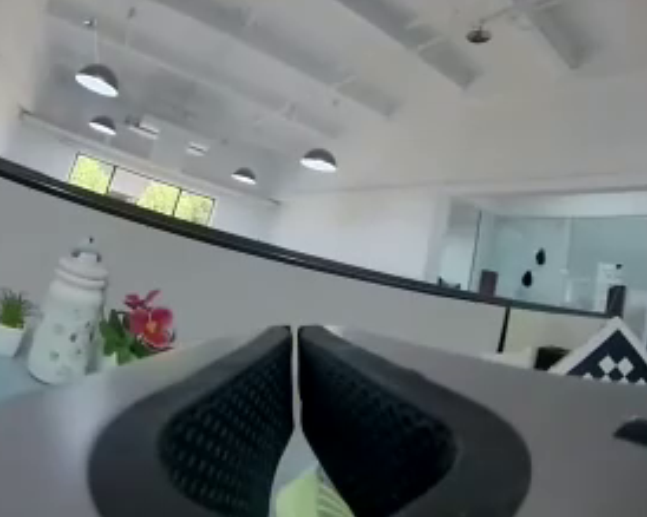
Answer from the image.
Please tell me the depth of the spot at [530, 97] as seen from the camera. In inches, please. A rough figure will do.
135 in
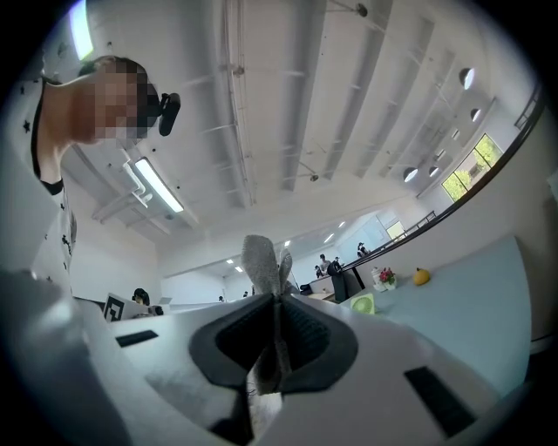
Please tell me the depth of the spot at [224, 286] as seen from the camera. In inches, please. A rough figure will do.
191 in
